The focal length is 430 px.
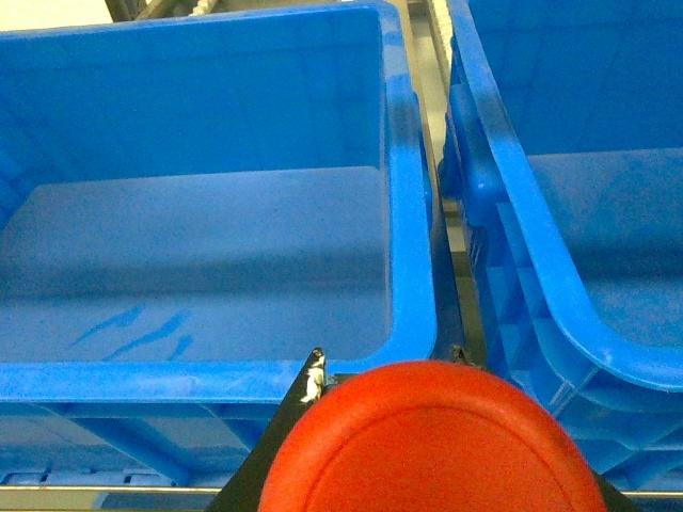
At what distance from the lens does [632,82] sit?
37.0cm

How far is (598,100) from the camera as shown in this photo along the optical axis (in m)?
0.384

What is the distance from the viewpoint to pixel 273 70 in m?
0.360

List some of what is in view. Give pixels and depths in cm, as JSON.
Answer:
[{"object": "red button", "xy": [427, 449], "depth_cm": 6.0}]

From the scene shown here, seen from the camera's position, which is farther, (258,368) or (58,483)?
(58,483)

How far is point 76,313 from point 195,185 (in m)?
0.165

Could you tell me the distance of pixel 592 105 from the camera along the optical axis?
1.268 ft

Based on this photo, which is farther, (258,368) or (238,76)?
(238,76)

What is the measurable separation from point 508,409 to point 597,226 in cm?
37.2

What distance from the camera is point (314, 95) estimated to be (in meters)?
0.376

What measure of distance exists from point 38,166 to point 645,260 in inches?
23.08

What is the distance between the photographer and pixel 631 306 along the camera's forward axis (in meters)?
0.328

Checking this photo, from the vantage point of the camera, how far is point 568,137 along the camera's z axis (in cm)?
41.4

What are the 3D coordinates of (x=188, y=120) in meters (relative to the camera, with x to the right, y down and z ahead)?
(-0.154, -0.140, 0.402)

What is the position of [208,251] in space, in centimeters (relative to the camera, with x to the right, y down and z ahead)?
(-13.2, -1.6, 39.4)

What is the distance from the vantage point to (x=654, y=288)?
0.337 meters

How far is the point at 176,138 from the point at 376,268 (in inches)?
9.32

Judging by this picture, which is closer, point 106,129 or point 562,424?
point 562,424
